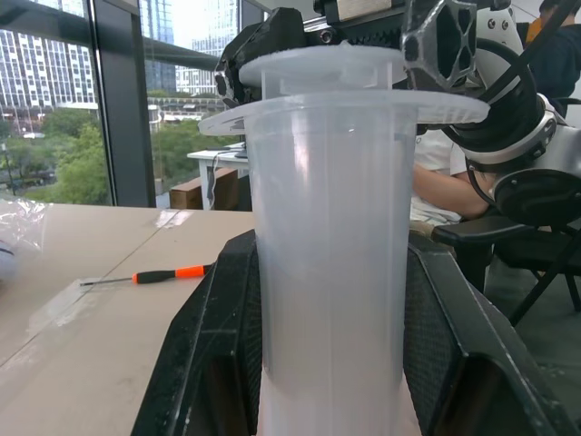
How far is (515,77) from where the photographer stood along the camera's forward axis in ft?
0.70

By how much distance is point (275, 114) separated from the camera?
2.81 inches

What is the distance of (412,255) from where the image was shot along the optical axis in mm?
80

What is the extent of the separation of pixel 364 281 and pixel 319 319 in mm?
13

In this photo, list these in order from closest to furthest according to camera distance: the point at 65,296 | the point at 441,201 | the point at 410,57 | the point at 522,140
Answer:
1. the point at 410,57
2. the point at 522,140
3. the point at 65,296
4. the point at 441,201

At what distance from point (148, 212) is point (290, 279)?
24.71 inches

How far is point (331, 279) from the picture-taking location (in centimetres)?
7.4

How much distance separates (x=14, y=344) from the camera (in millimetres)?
293

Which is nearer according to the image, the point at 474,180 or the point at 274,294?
the point at 274,294

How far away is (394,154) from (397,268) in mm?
24

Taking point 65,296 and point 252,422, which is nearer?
point 252,422

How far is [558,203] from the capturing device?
0.894 ft

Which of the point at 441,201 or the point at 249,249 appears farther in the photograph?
the point at 441,201

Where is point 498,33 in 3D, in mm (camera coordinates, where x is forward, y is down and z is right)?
(222, -115, 129)

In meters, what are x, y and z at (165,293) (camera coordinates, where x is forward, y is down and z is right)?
(0.377, 0.080, -0.132)

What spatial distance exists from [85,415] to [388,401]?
0.23 metres

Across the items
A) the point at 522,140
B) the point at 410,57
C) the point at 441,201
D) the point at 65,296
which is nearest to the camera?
the point at 410,57

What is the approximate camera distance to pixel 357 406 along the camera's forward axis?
0.08m

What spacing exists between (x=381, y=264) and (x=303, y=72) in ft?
0.14

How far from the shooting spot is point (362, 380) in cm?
8.0

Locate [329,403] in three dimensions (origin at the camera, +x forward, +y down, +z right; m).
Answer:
(0.082, 0.043, 0.009)

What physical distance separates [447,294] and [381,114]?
0.04 m

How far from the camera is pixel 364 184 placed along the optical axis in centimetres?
7.0
